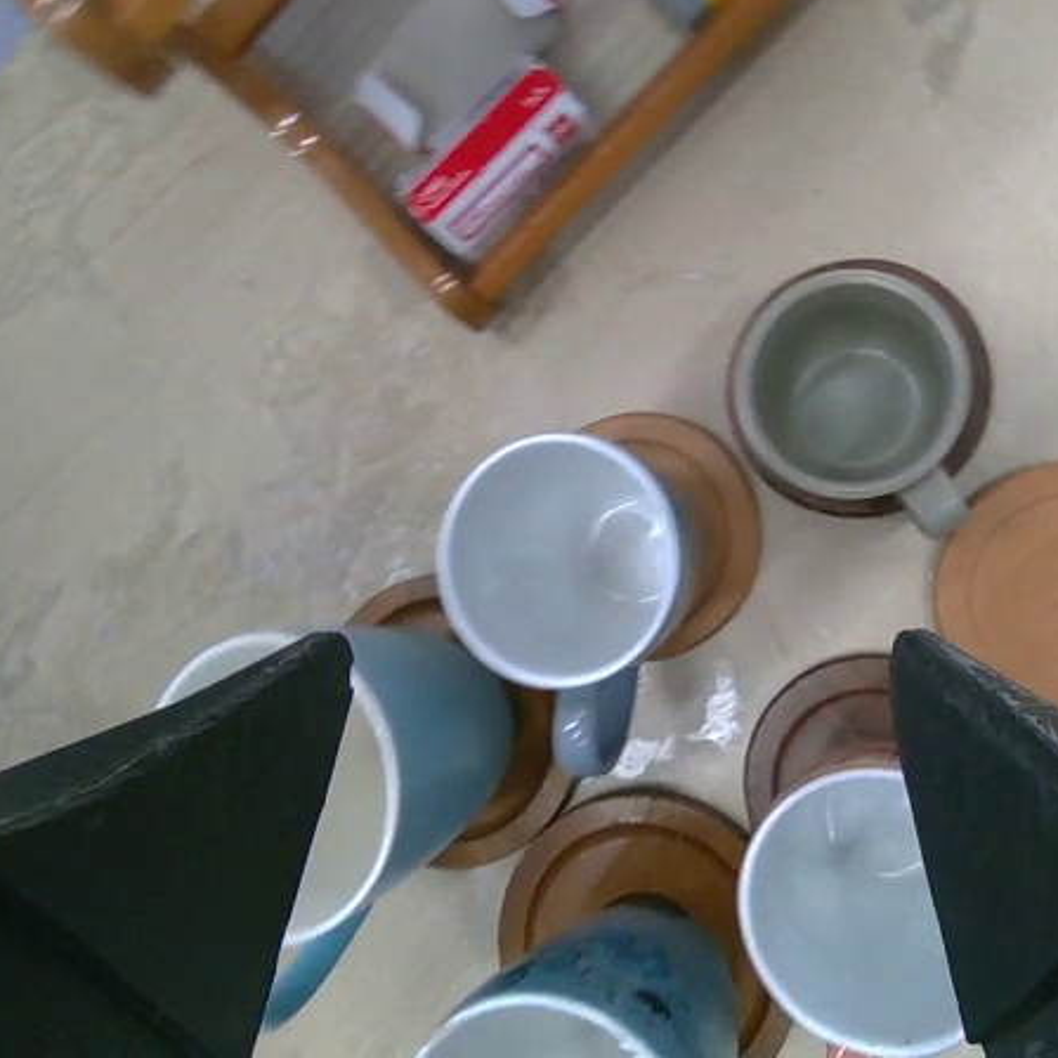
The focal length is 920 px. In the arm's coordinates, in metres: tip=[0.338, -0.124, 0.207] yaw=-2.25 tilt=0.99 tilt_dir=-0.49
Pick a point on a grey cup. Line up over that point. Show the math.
Grey cup: at (563, 558)
Going straight down, the gripper lands at: (787, 636)
Error right in the image: about -0.070 m
Error up in the image: about 0.026 m
Image right, in the arm's axes = (cos(yaw), sin(yaw)) = (cos(-2.25), sin(-2.25)) = (-0.628, -0.778)
Image up, in the arm's axes = (-sin(yaw), cos(yaw)) = (0.778, -0.628)
Move = error right * image right + error up * image up = -0.070 * (-0.628, -0.778) + 0.026 * (0.778, -0.628) = (0.064, 0.038) m
Target = tip + move = (0.338, -0.124) + (0.064, 0.038) = (0.402, -0.086) m
Distance to move = sqrt(0.064^2 + 0.038^2) = 0.074 m
Lined up to begin with (within 0.02 m)? 0.074 >= 0.02, so no
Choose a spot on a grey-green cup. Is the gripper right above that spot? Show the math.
Grey-green cup: at (858, 383)
Going straight down, the gripper lands at: (787, 636)
Error right in the image: about 0.028 m
Error up in the image: about 0.085 m
Image right, in the arm's axes = (cos(yaw), sin(yaw)) = (cos(-2.25), sin(-2.25)) = (-0.628, -0.778)
Image up, in the arm's axes = (-sin(yaw), cos(yaw)) = (0.778, -0.628)
Move = error right * image right + error up * image up = 0.028 * (-0.628, -0.778) + 0.085 * (0.778, -0.628) = (0.049, -0.075) m
Target = tip + move = (0.338, -0.124) + (0.049, -0.075) = (0.387, -0.199) m
Distance to move = sqrt(0.049^2 + (-0.075)^2) = 0.090 m
Lined up (within 0.02 m)? 0.090 >= 0.02, so no
